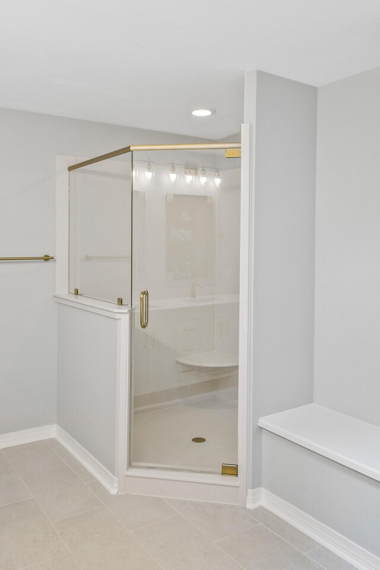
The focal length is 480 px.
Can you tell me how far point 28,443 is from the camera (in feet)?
10.9

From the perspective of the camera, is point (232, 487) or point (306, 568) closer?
point (306, 568)

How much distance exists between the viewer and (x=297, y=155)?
8.52ft

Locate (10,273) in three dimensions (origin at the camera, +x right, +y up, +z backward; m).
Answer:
(-1.18, 0.08, -3.19)

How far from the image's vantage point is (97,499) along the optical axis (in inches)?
103

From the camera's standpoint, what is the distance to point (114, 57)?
2.26 m

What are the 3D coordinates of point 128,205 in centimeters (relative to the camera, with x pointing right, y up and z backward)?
(-33, 43, -263)

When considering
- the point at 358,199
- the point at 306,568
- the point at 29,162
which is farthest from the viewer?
the point at 29,162

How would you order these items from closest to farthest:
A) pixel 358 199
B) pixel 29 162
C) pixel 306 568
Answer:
pixel 306 568 < pixel 358 199 < pixel 29 162

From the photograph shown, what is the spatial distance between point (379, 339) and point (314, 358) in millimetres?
438

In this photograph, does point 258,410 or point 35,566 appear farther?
point 258,410

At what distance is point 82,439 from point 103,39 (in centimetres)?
228

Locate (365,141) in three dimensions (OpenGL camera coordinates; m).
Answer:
(0.88, 0.72, -2.43)

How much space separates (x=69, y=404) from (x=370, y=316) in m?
1.99

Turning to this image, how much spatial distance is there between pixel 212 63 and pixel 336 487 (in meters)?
2.04

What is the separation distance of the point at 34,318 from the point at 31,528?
1399mm

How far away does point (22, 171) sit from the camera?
3.20 metres

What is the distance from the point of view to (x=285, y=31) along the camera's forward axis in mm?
1973

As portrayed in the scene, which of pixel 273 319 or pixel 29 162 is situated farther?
pixel 29 162

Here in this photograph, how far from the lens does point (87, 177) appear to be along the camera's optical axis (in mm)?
3125

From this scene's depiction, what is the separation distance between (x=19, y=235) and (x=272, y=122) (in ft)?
5.86

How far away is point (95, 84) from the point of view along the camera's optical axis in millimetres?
2629

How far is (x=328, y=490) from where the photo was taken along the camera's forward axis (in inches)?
86.7
